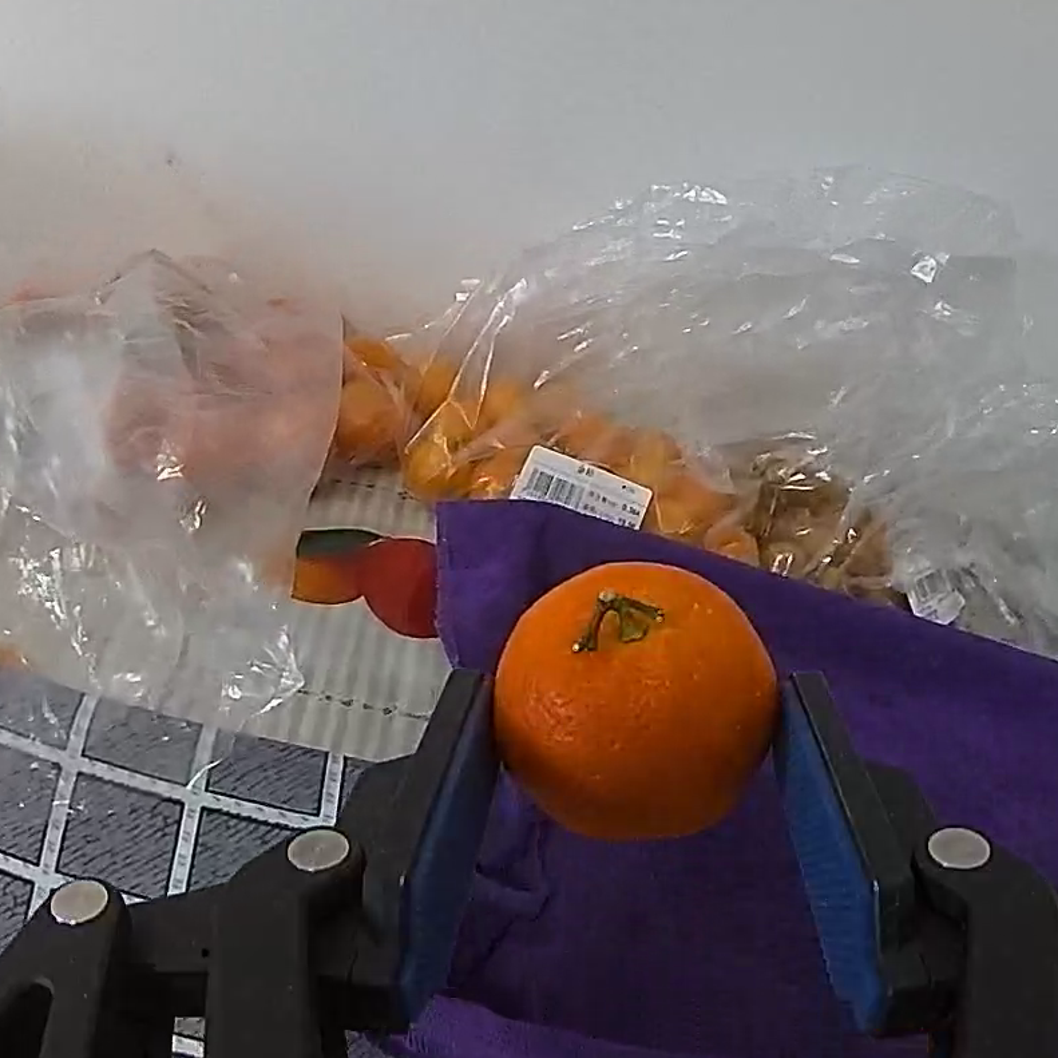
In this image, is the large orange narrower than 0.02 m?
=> Nope
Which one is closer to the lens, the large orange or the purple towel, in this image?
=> Looks like the large orange.
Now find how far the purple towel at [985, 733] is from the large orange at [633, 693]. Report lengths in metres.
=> It's about 0.306 m.
